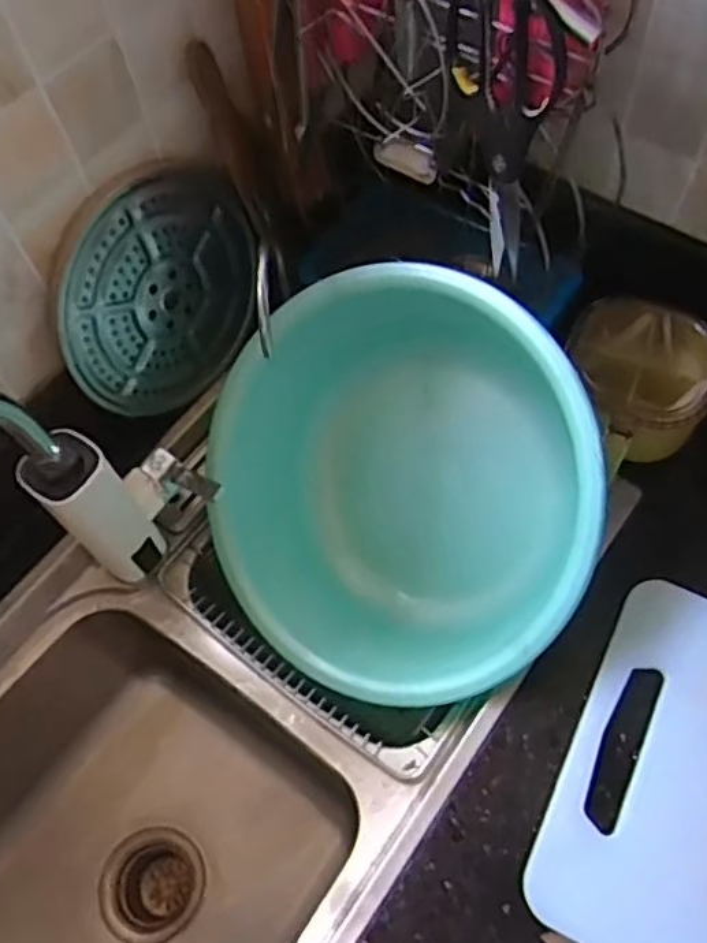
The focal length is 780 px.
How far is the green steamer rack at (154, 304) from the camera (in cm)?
72.6
